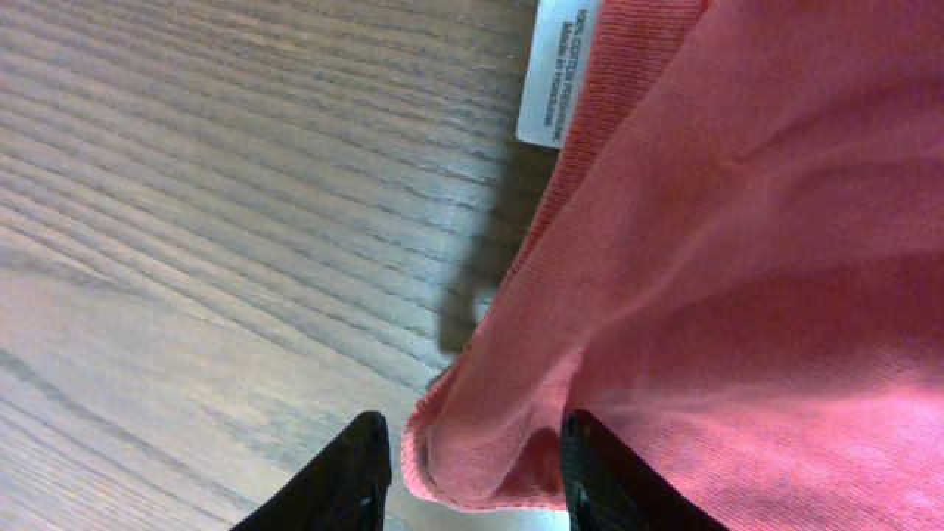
Q1. Tell me where the white label is, measured from the fingertips: x, y, z in m, camera axes x right, y down, z forward.
A1. (0.017, -0.076, -0.012)

